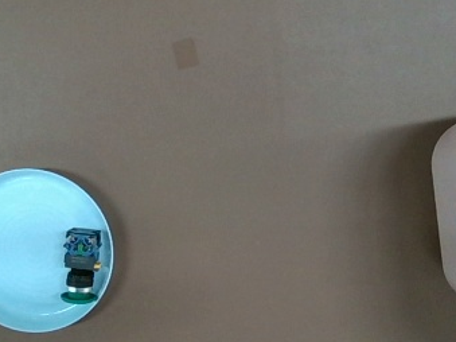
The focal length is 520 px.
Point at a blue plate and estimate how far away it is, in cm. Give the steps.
Position in the image: (12, 224)
Endpoints: (32, 168), (32, 331)
Span in pixels = 331 - 168 = 163 px
Actual span ~ 18.3 cm
Depth = focal length * actual span / span in pixels = 520 * 18.3 / 163 = 58.4 cm
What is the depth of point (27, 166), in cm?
58.3
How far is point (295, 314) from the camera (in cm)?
57.8
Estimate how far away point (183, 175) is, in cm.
57.2
